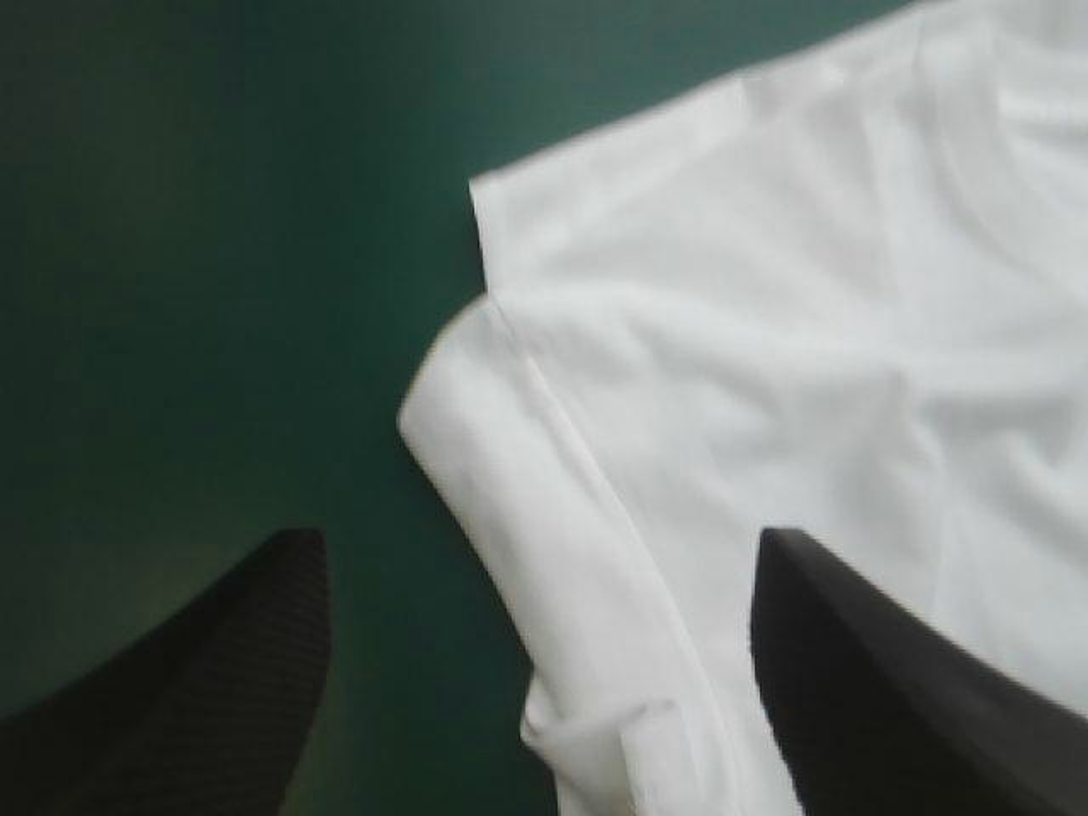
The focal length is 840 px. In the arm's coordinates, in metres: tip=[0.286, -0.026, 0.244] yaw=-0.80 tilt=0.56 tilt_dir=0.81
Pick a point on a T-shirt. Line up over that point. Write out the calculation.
T-shirt: pixel (776, 306)
Where the gripper would land: (557, 558)
Offset right in the picture ≈ 0.077 m
Offset up in the picture ≈ 0.082 m
Picture right, in the arm's axes = (cos(yaw), sin(yaw)) = (cos(-0.80), sin(-0.80)) = (0.697, -0.717)
Picture up, in the arm's axes = (-sin(yaw), cos(yaw)) = (0.717, 0.697)
Move = offset right × picture right + offset up × picture up = 0.077 × (0.697, -0.717) + 0.082 × (0.717, 0.697) = (0.112, 0.002) m
Goal = tip + move = (0.286, -0.026) + (0.112, 0.002) = (0.398, -0.024) m
Length of the move = √(0.112² + 0.002²) = 0.112 m
Lined up to begin with (within 0.02 m)? 0.112 ≥ 0.02, so no
